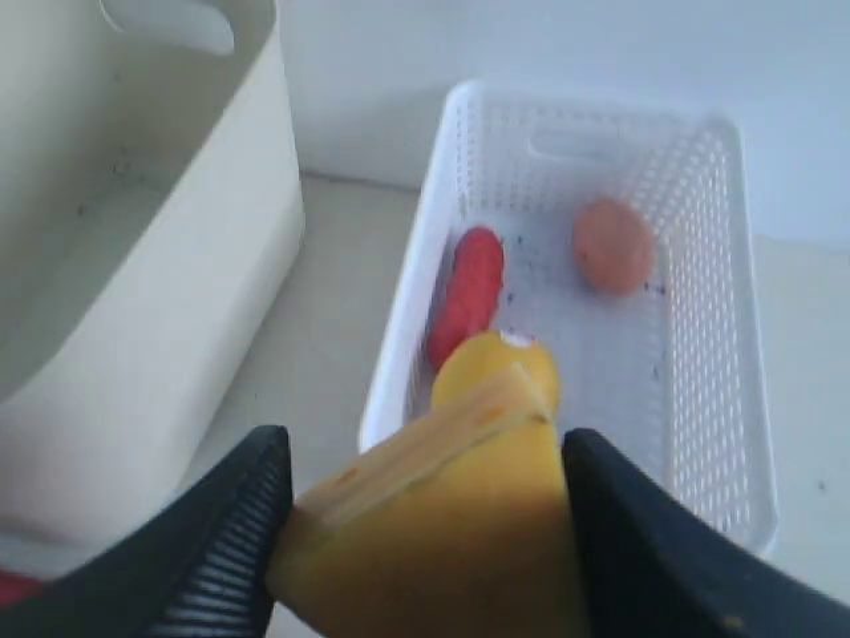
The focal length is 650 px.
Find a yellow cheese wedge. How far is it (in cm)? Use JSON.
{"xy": [445, 538], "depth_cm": 8.6}
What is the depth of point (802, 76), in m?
0.30
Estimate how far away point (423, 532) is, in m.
0.08
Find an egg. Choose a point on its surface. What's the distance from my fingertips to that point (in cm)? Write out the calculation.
Where the fingertips would meet: at (430, 476), depth ≈ 12.0 cm
Egg: at (611, 245), depth ≈ 35.3 cm
Forward = object depth − fingertip depth = 35.3 − 12.0 = 23.3 cm
Right of the fingertips ≈ 10.0 cm
Down from the fingertips ≈ -5.9 cm
Straight-line distance = √(forward² + right² + down²) = √(23.3² + 10.0² + (-5.9)²) = 26.0 cm
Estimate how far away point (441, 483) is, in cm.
9.3
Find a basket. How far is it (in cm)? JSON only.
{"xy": [585, 320], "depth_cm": 36.4}
